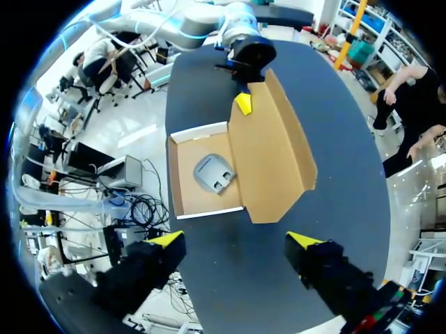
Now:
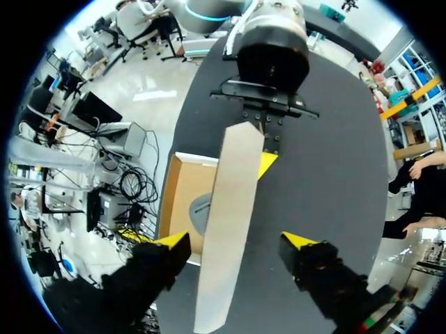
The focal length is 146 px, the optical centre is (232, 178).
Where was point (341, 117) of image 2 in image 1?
[288, 73]
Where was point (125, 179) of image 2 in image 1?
[134, 209]
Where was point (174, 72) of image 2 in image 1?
[148, 104]
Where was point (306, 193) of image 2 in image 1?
hidden
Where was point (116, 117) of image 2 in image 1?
[109, 159]
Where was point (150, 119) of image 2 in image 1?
[141, 150]
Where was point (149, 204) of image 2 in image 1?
[164, 224]
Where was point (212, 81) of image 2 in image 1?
[181, 87]
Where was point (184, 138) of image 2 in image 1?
[173, 128]
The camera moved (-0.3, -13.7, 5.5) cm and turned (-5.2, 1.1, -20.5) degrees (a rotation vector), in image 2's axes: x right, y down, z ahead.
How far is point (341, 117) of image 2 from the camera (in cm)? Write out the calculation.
Same point in image 1: (288, 73)
Lens distortion: too large to triangulate
Depth: about 31.3 cm
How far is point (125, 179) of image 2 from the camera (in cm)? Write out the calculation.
Same point in image 1: (134, 209)
Lens distortion: too large to triangulate
Depth: about 91.9 cm
